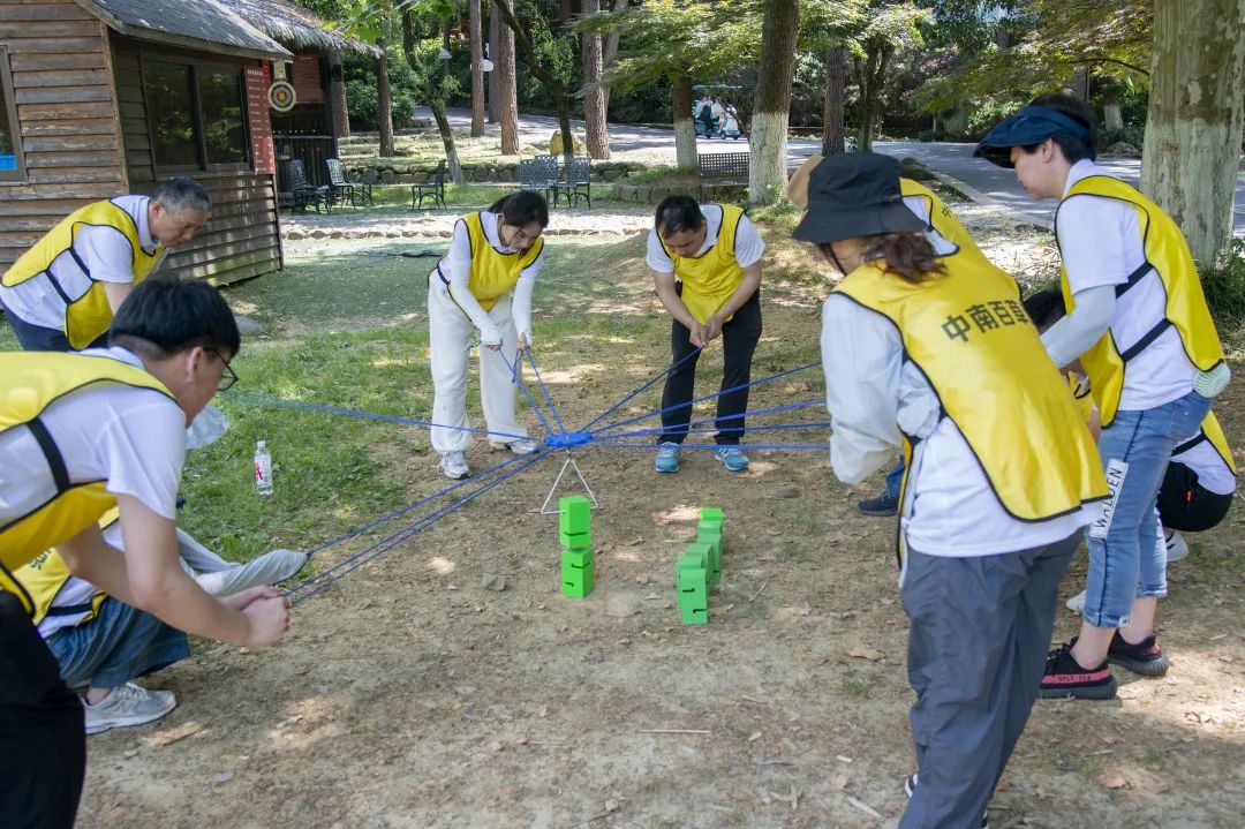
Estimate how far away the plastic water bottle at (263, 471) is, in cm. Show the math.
Opposite edges: (262, 440), (264, 495)
Actual size ≈ 29.7 cm
Size in the image = √((264 − 262)² + (495 − 440)²) = 55 px
Focal length ≈ 1030 px
Distance = focal length × actual size ÷ size in the image = 1030 × 29.7 ÷ 55 = 556.2 cm
